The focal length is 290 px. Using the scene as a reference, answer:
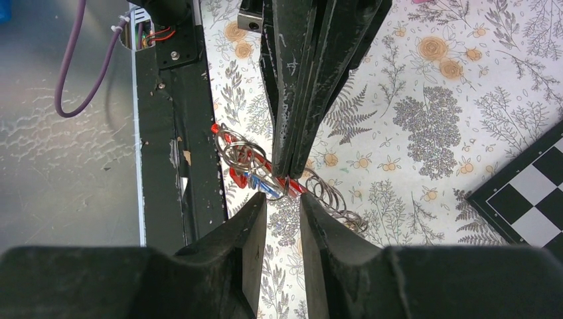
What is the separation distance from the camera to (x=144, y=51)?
484mm

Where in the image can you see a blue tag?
(264, 187)

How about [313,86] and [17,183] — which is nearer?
[313,86]

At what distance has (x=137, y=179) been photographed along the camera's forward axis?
42.9 cm

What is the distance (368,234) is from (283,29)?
309mm

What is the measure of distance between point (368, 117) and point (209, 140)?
23.3 cm

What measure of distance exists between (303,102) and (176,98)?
1.253ft

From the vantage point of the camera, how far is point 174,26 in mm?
476

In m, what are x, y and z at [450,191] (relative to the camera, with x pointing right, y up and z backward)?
(0.212, -0.037, -0.363)

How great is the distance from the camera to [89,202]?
1.422 ft

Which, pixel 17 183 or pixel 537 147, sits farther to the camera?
pixel 17 183

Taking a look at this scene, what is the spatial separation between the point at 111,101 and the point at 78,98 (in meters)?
0.064

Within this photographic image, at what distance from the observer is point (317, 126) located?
0.132 metres

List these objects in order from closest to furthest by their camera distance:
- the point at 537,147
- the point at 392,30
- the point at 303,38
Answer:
the point at 303,38 < the point at 537,147 < the point at 392,30

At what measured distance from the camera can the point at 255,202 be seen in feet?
0.413

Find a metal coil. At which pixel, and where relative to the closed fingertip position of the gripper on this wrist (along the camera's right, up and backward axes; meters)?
[332,197], offset (0.064, -0.028, -0.231)

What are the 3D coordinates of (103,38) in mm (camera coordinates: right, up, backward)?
(-323, 222, -507)

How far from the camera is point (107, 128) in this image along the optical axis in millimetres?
459

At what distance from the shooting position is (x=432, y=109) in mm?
391
